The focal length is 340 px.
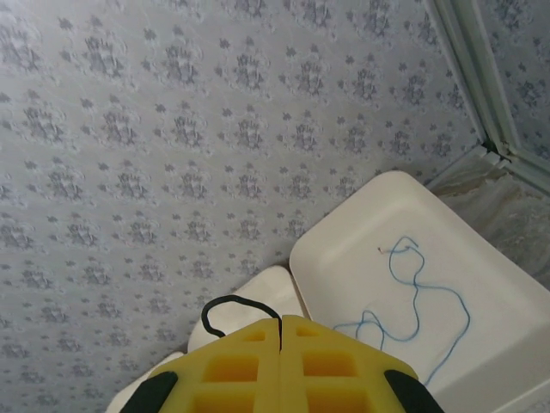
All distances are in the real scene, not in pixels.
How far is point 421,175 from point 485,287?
0.237 meters

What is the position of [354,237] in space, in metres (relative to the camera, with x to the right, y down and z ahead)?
(0.144, 0.057, 0.618)

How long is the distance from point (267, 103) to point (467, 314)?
391mm

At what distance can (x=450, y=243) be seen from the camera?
0.506m

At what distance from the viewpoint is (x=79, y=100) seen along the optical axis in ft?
1.339

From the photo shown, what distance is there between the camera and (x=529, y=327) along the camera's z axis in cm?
39.1

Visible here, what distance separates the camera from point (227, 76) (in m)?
0.436

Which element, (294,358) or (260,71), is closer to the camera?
(294,358)

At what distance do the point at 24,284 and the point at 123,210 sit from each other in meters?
0.211

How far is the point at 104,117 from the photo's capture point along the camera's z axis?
16.78 inches

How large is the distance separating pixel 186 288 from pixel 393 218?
398 mm

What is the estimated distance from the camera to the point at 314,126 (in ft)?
1.660

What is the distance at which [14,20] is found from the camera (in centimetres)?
35.3

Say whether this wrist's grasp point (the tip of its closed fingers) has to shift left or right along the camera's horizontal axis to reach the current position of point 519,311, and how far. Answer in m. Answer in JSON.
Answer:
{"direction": "right", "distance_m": 0.296}

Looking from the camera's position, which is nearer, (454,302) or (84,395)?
(454,302)

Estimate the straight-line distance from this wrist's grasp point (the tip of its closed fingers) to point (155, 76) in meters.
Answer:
0.406

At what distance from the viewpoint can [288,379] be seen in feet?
0.200

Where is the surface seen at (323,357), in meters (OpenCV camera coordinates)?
(0.010, 0.032, 0.072)

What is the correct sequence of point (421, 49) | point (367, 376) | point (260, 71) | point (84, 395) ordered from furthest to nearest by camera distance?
1. point (84, 395)
2. point (421, 49)
3. point (260, 71)
4. point (367, 376)

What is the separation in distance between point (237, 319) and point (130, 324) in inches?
8.11

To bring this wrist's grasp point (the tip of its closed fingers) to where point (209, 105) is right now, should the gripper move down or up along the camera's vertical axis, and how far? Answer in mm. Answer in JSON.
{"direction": "up", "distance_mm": 172}

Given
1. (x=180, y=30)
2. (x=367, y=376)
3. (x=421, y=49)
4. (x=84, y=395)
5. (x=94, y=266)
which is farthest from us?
(x=84, y=395)

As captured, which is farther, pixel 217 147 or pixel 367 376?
pixel 217 147

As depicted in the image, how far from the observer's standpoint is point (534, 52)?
0.402 meters

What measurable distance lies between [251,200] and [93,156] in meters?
0.237

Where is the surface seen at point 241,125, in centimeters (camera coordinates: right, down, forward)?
(-5.0, -11.6, 47.7)

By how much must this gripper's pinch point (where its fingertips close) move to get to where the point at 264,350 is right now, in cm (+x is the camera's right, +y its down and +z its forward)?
(-0.4, -0.4, -2.1)
